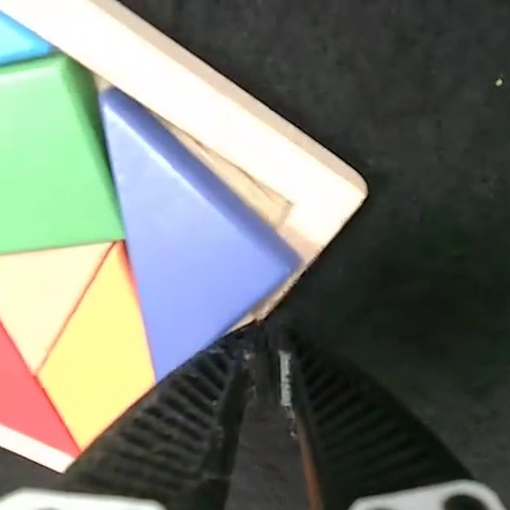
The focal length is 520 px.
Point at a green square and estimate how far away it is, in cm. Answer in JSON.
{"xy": [22, 164], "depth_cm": 10.2}
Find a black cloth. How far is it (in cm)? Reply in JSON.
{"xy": [499, 279], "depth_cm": 11.5}
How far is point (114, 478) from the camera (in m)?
0.084
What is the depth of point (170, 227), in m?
0.107
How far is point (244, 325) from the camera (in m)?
0.121
